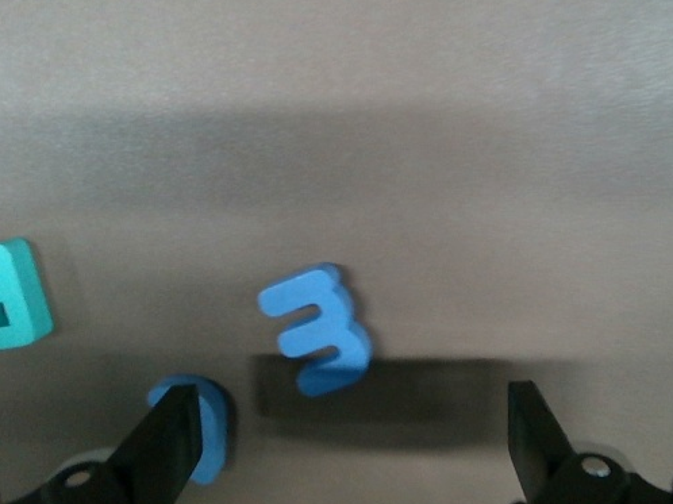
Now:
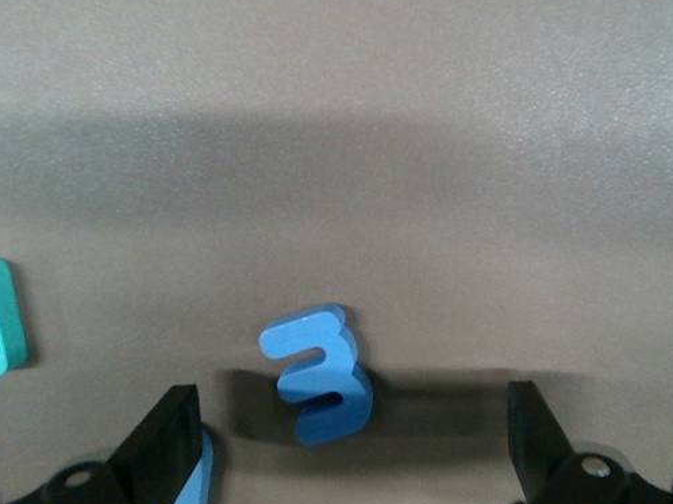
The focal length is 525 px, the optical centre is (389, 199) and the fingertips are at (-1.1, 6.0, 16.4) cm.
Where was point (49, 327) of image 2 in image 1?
[68, 299]
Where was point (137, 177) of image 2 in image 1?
[136, 154]
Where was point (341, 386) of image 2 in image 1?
[337, 340]
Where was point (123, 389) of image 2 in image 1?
[140, 355]
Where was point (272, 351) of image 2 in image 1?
[271, 310]
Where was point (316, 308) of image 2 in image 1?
[310, 268]
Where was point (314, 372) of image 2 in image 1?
[311, 328]
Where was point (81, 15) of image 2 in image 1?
[73, 4]
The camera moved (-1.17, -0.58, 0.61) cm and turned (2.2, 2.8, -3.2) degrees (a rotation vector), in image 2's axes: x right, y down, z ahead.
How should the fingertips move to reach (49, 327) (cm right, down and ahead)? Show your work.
In image 1: (68, 299)
Lens distortion: small
Corrected for the turn = (68, 299) rotated by (-2.2, -2.8, 3.2) degrees = (23, 304)
Parallax in x = 23 - 49 = -26 px
Pixels from centre = 23 - 389 = -366 px
Depth = (focal length * move right - pixels from centre * move ahead) / parallax = (525 * (-1.17) - (-366) * 0.61) / (-26) = (-614.25 - (-223.26)) / (-26) = -390.99 / (-26) = 15.0 cm
Right of the camera ~ -9.9 cm
Down from the camera ~ 3.7 cm
Offset = (right, down, depth) - fingertips = (-9.9, 3.7, 15.0) - (-1.1, 6.0, 16.4) = (-8.8, -2.3, -1.4) cm
Would closing now pinch that exact spot? no
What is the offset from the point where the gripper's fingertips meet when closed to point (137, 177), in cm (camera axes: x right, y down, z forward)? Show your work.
In image 1: (136, 154)
Lens distortion: small
Corrected for the turn = (136, 154) rotated by (-2.2, -2.8, 3.2) degrees = (107, 158)
Parallax in x = 107 - 137 = -30 px
Pixels from centre = 107 - 389 = -282 px
Depth = (focal length * move right - pixels from centre * move ahead) / parallax = (525 * (-1.17) - (-282) * 0.61) / (-30) = (-614.25 - (-172.02)) / (-30) = -442.23 / (-30) = 14.7 cm
Right of the camera = (x - centre x) * depth / focal length = (137 - 389) * 14.7 / 525 = -7.1 cm
Down from the camera = (y - centre y) * depth / focal length = (177 - 199) * 14.7 / 525 = -0.6 cm
Offset = (right, down, depth) - fingertips = (-7.1, -0.6, 14.7) - (-1.1, 6.0, 16.4) = (-6.0, -6.6, -1.7) cm
Would closing now pinch that exact spot? no
